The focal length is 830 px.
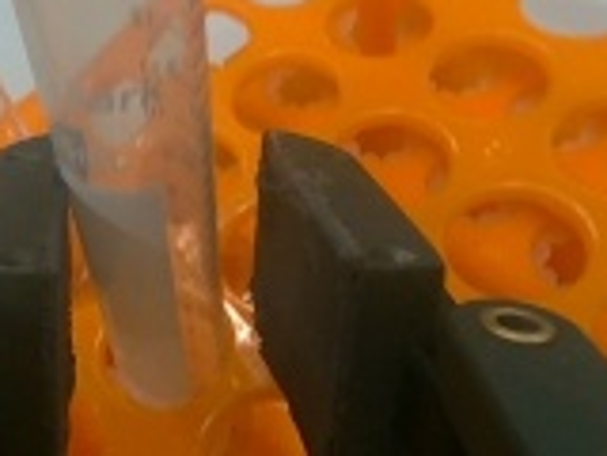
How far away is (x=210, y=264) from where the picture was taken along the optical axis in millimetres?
93

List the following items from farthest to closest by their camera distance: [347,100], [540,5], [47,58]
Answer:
[540,5], [347,100], [47,58]

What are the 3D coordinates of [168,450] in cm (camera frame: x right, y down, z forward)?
(-1.8, 2.9, 10.8)

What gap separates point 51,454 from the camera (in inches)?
2.98

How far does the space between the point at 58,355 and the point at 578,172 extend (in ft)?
0.28

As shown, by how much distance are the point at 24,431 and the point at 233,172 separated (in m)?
0.06

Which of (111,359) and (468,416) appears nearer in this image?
(468,416)

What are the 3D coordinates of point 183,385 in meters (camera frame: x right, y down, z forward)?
(-0.015, 0.020, 0.106)

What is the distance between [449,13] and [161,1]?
9.3 cm

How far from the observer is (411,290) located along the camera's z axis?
0.258 ft

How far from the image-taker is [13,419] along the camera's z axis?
0.07 meters

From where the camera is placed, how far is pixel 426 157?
0.441 feet

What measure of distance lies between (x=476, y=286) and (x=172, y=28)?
0.221ft

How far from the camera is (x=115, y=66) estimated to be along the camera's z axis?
69 millimetres

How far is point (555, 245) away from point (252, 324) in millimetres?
46

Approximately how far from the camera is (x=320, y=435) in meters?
0.09

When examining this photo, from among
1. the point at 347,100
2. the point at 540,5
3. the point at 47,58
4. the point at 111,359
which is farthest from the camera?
the point at 540,5

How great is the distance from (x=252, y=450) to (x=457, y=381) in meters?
0.04

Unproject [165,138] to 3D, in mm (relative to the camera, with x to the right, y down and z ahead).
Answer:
(-13, -8, 77)

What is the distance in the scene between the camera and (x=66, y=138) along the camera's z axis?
7.6 cm

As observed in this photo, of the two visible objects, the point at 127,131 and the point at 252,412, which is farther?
the point at 252,412

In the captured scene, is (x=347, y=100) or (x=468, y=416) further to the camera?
(x=347, y=100)

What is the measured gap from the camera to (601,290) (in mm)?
118
